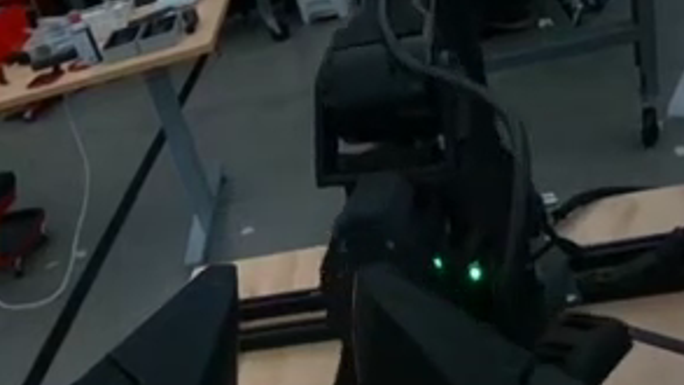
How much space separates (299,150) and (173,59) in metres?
1.151

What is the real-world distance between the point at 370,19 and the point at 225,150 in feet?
10.188

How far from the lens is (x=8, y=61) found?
8.742 ft

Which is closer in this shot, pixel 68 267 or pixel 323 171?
pixel 323 171

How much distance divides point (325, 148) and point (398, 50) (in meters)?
0.065

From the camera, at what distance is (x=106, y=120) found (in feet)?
13.655

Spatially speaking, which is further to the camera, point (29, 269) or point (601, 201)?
point (29, 269)

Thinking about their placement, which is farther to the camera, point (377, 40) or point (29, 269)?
point (29, 269)

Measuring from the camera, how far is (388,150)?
41.6 centimetres

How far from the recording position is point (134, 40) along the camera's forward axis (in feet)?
7.905

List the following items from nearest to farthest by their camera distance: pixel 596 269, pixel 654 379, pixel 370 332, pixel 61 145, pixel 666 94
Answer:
pixel 370 332 < pixel 654 379 < pixel 596 269 < pixel 666 94 < pixel 61 145

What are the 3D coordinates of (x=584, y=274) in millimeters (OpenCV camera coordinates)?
(248, 84, 824)

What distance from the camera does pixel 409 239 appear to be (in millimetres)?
369

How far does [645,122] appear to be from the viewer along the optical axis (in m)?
2.639

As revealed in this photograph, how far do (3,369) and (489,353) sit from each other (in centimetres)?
266.5

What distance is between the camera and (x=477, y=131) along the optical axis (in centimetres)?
42.6

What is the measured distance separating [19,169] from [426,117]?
3875 mm

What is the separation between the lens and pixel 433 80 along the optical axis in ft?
1.339

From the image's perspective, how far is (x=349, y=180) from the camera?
0.409 metres

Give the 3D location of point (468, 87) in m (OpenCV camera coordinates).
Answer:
(0.062, -0.053, 0.393)

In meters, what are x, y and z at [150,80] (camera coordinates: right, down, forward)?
(-0.650, -0.380, 2.493)

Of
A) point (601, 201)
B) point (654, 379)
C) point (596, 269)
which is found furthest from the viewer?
point (601, 201)

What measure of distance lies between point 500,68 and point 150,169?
5.276 ft
